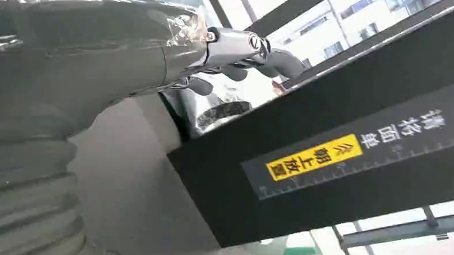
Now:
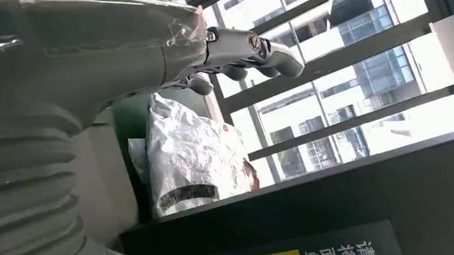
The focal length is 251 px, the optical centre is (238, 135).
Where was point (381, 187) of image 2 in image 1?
[452, 44]
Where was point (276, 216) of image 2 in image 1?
[327, 103]
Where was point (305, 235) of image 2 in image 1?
[360, 117]
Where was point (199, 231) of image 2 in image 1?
[245, 135]
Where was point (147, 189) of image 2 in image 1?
[181, 114]
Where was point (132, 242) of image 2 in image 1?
[179, 158]
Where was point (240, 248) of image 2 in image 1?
[290, 144]
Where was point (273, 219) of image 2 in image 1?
[323, 107]
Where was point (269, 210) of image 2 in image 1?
[318, 98]
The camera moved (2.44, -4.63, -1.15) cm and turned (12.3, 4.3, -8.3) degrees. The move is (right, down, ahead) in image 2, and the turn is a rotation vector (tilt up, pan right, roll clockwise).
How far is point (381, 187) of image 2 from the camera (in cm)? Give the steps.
Same point in image 1: (452, 44)
Lens distortion: small
Without the rotation = (452, 44) rotated by (-12.3, -4.3, 8.3) degrees = (420, 132)
Parallax in y = 132 − 187 = -55 px
Pixels from centre = 132 − 135 = -3 px
Depth = (focal length × move down − pixels from centre × move ahead) / parallax = (251 × (-4.63) − (-3) × (-1.15)) / (-55) = (-1162.13 − 3.45) / (-55) = -1165.58 / (-55) = 21.2 cm
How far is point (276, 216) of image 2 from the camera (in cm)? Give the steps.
Same point in image 1: (327, 103)
Lens distortion: small
Without the rotation = (327, 103) rotated by (-12.3, -4.3, 8.3) degrees = (306, 169)
Parallax in y = 169 − 216 = -47 px
Pixels from centre = 169 − 135 = 34 px
Depth = (focal length × move down − pixels from centre × move ahead) / parallax = (251 × (-4.63) − 34 × (-1.15)) / (-47) = (-1162.13 − (-39.1)) / (-47) = -1123.03 / (-47) = 23.9 cm
